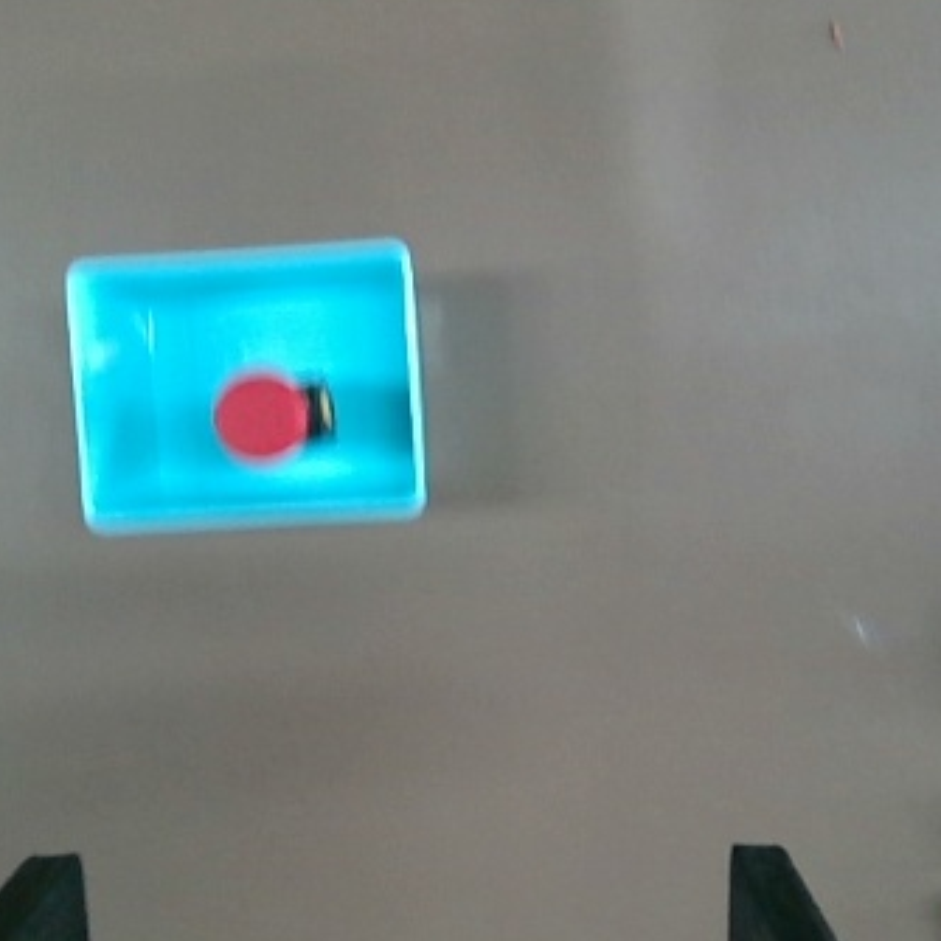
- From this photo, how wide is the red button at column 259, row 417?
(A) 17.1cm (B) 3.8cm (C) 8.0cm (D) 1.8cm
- (B)
